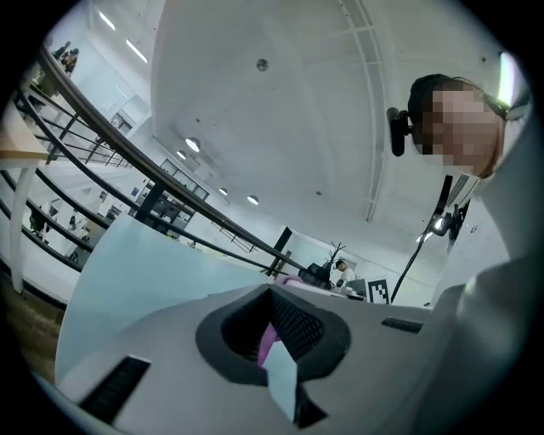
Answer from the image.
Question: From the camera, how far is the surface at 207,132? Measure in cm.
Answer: about 373 centimeters

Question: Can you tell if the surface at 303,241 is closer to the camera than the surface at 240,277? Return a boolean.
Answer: false

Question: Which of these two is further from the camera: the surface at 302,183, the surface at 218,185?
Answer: the surface at 218,185

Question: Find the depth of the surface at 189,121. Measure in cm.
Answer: about 329 centimeters

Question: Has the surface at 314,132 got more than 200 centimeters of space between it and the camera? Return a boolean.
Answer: true

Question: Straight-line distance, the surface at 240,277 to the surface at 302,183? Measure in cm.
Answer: about 386 centimeters

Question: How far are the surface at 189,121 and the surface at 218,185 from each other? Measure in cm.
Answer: about 331 centimeters

